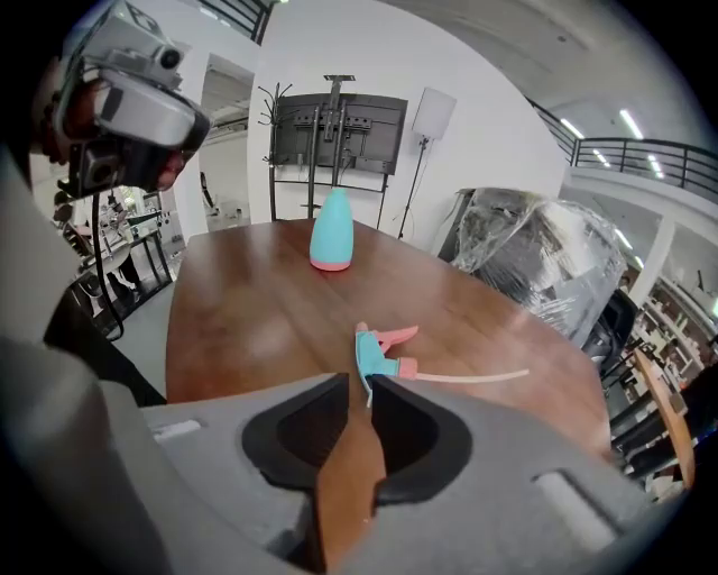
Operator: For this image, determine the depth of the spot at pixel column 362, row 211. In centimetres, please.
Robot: About 160.1 centimetres
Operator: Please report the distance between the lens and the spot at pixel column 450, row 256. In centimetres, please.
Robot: About 123.3 centimetres
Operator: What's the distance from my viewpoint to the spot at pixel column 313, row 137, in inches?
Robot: About 42.4 inches
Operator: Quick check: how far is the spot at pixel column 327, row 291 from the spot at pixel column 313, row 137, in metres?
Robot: About 1.503 metres
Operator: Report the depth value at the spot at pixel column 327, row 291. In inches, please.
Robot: About 10.2 inches
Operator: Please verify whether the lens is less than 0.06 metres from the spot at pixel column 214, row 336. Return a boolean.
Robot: False
